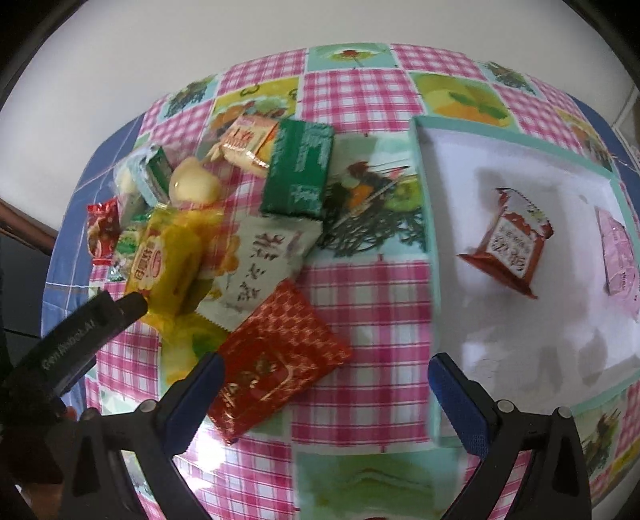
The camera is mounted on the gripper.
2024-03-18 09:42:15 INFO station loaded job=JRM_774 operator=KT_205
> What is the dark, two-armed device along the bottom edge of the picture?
a gripper
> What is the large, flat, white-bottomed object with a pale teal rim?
a tray or shallow box
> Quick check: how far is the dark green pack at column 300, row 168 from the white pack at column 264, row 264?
68 mm.
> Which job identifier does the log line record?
JRM_774
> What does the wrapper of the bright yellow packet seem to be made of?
shiny plastic film
